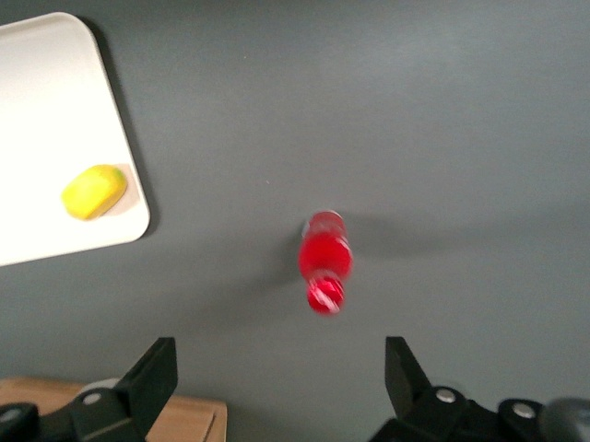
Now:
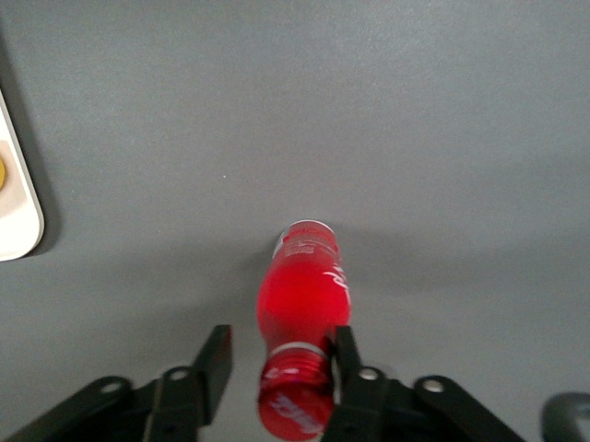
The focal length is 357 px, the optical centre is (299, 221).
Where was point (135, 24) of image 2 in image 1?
[208, 85]
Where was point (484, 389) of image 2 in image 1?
[453, 327]
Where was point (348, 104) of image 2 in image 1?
[350, 131]
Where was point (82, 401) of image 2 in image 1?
on the gripper
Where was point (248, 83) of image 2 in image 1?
[282, 120]
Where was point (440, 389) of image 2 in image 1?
on the gripper
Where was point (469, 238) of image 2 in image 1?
[438, 220]
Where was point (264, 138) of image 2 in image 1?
[293, 156]
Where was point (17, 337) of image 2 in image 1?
[131, 293]
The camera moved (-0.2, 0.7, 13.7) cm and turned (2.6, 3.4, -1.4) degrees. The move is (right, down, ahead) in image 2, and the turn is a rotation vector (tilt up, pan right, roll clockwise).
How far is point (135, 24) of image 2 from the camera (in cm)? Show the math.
Match in image 1: (208, 85)
Lens distortion: small
Corrected for the turn = (208, 85) rotated by (-2.6, -3.4, 1.4) degrees = (190, 99)
Shift in y = 99 − 24 = 75 px
Pixels from centre = 99 − 221 = -122 px
Depth = (focal length × move down − pixels from centre × move ahead) / shift = (357 × 0.7 − (-122) × 13.7) / 75 = (249.9 − (-1671.4)) / 75 = 1921.3 / 75 = 25.6 cm
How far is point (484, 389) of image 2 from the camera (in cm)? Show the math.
Match in image 1: (453, 327)
Lens distortion: small
Corrected for the turn = (453, 327) rotated by (-2.6, -3.4, 1.4) degrees = (428, 346)
Shift in x = 428 − 484 = -56 px
Pixels from centre = 428 − 299 = 129 px
Depth = (focal length × move right − pixels from centre × move ahead) / shift = (357 × (-0.2) − 129 × 13.7) / (-56) = (-71.4 − 1767.3) / (-56) = -1838.7 / (-56) = 32.8 cm
